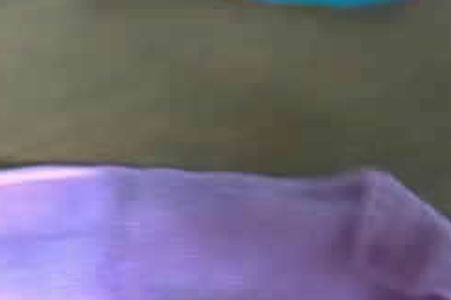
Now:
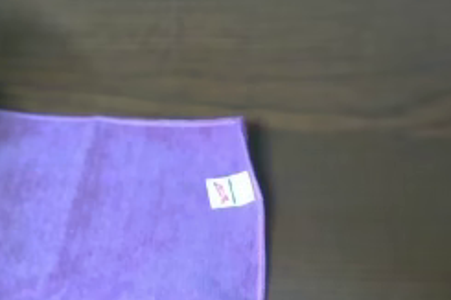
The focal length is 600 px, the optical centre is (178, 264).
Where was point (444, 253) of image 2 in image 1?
out of view
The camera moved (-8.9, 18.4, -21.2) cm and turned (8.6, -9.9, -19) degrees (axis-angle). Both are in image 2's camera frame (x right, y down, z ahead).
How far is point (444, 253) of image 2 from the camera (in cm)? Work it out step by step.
Same point in image 1: out of view, so can't triangulate
Depth by eye ≈ 37.7 cm
